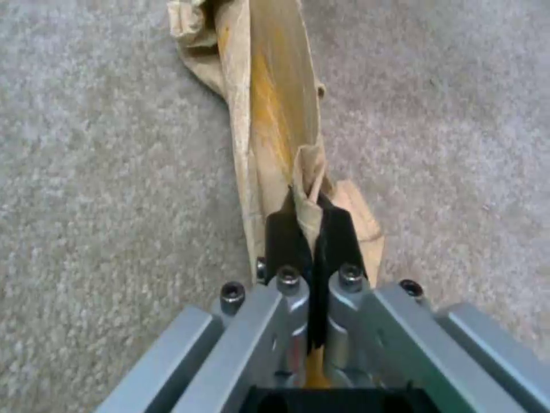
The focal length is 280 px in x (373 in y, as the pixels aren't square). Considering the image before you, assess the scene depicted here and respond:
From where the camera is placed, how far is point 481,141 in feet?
0.713

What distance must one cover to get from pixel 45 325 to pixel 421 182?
202 mm

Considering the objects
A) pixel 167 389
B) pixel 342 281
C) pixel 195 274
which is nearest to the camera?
pixel 167 389

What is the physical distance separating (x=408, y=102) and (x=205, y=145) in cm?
15.6

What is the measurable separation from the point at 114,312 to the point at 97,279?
0.012m

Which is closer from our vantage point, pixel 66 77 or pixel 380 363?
pixel 380 363

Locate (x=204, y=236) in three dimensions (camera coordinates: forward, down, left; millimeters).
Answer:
(129, 10, 33)

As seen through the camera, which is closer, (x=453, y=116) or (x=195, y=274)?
(x=195, y=274)

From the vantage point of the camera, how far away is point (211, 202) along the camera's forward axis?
0.136m

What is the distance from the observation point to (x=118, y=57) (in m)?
0.153

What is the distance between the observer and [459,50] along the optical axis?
0.262 metres

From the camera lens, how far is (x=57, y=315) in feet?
0.337

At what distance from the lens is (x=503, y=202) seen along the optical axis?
0.197 metres

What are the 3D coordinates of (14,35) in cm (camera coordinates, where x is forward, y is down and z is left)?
(14.0, -6.5, 13.1)

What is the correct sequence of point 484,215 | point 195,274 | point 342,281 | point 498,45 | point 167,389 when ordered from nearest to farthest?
point 167,389
point 342,281
point 195,274
point 484,215
point 498,45

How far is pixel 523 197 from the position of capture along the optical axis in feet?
0.672

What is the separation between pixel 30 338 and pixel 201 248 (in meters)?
0.063

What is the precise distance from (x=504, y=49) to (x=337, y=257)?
318 millimetres

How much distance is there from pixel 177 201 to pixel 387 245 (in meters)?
0.113

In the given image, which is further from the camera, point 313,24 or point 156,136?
point 313,24

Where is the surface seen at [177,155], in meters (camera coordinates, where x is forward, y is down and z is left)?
(0.140, -0.020, 0.049)

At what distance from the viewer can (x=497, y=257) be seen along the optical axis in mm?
175

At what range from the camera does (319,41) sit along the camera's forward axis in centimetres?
20.8
